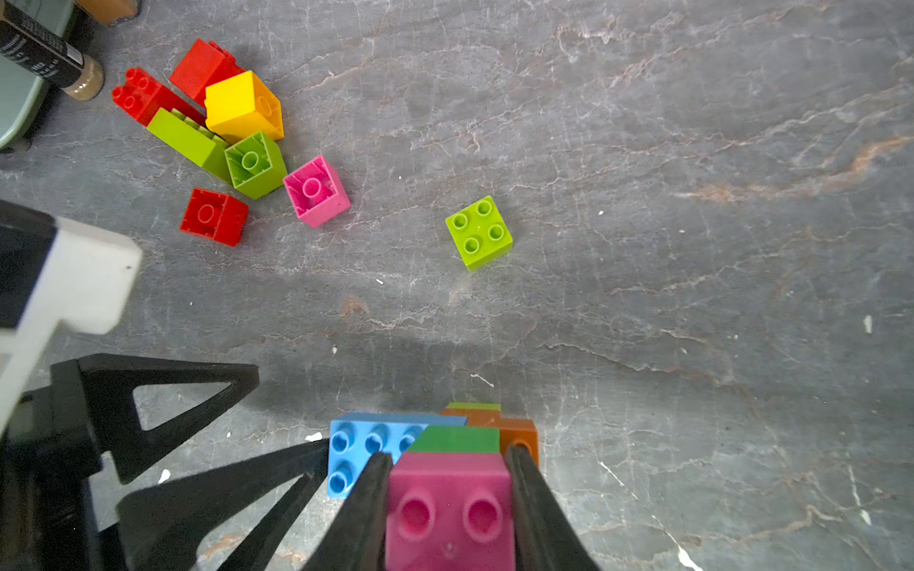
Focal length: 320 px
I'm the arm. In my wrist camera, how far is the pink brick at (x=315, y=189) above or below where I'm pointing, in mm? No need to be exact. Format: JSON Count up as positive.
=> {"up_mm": 43}
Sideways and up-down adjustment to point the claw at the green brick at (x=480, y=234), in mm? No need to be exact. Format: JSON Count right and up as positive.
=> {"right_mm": 18, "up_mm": 26}
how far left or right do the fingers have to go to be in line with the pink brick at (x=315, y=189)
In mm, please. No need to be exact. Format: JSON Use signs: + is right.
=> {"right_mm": -95}
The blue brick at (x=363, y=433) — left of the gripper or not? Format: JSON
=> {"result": true}
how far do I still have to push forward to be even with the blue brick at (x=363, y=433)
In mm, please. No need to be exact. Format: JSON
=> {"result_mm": 40}
